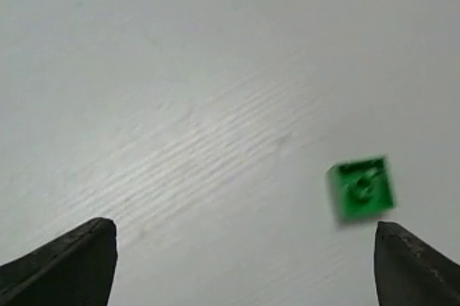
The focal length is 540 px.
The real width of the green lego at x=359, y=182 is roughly 35 mm.
